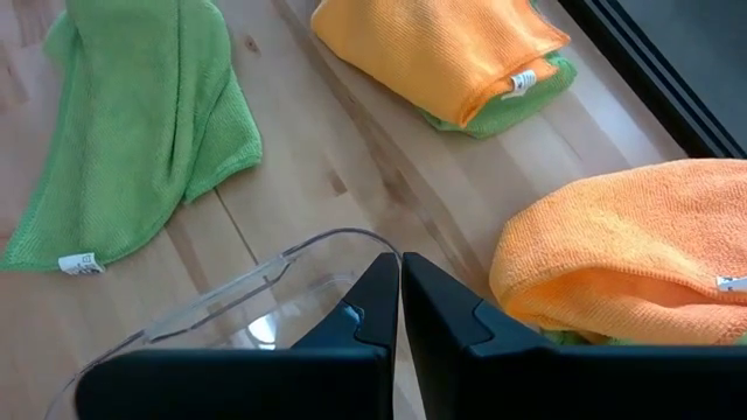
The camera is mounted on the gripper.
> How far across, left or right, is the green towel seen at (141, 117) from the jaws?
[A] right 7.1 inches [B] left 7.1 inches
B
> in the cam frame, jaws up or down toward the green towel seen at (141, 117)
[A] down [B] up
B
> Compute the depth of the green towel seen at (141, 117) in camera coordinates.
[A] 10.9 inches [B] 5.1 inches [C] 2.4 inches
A
